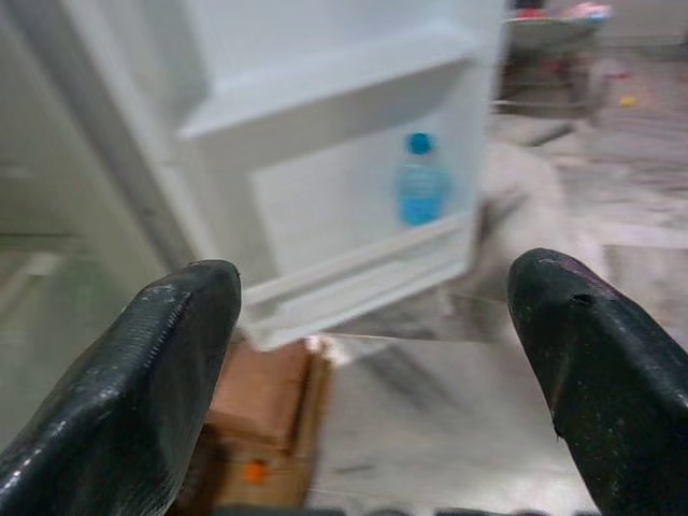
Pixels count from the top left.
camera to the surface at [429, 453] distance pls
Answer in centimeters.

81.4cm

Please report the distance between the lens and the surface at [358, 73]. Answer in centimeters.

43.7cm

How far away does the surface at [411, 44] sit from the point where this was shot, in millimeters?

465mm

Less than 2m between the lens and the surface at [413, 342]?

yes

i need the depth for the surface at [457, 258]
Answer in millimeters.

668mm

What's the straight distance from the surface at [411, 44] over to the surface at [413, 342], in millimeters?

639mm

